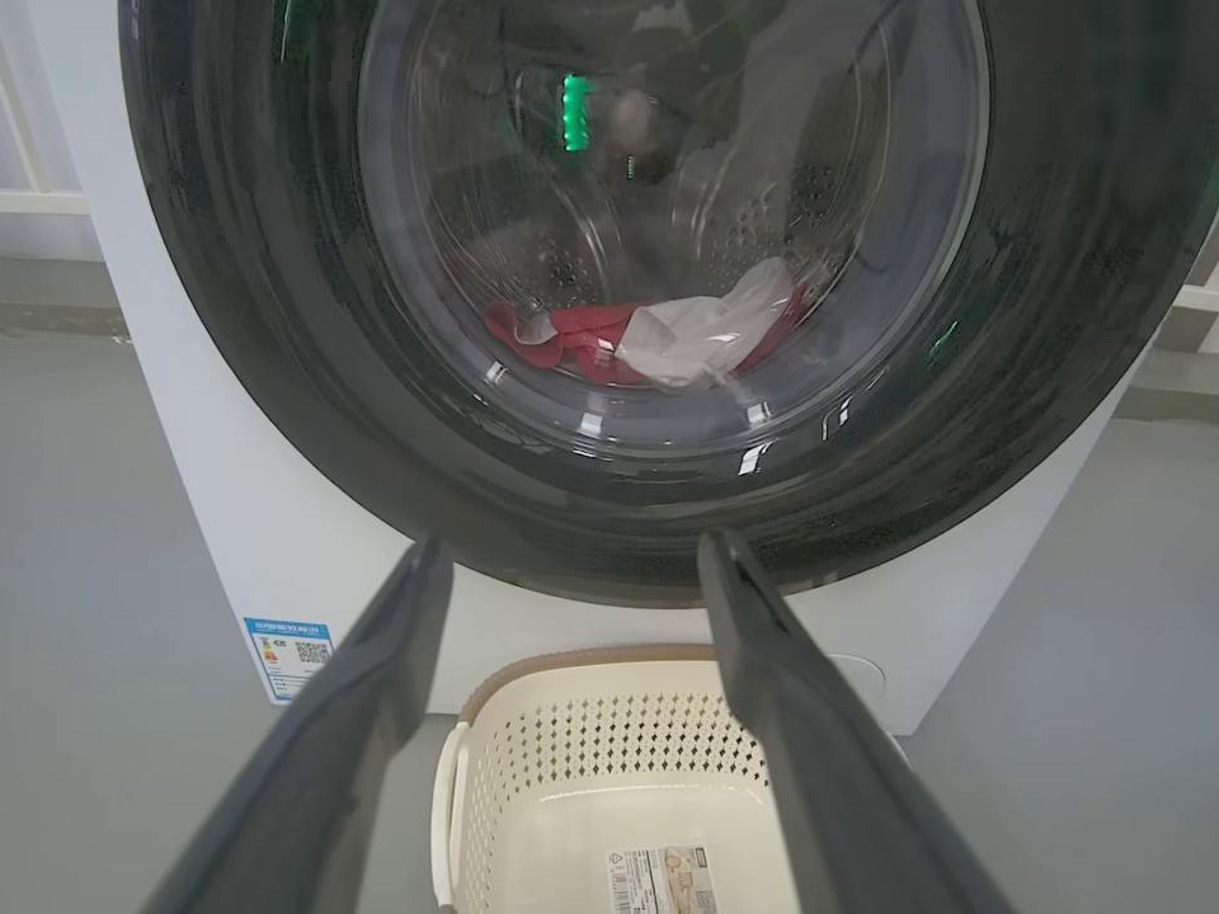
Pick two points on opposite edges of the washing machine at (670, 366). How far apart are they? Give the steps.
Real span ≈ 52.3 cm
Endpoints: (142, 366), (1130, 366)
Span in pixels = 1130 - 142 = 988 px
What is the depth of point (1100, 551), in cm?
80.2
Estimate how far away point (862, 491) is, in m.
0.342
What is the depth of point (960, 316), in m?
0.308
